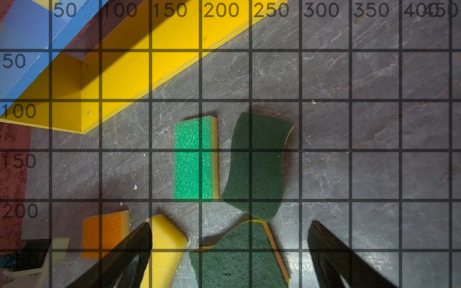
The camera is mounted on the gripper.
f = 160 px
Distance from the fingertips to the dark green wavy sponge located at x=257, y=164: 4 in.
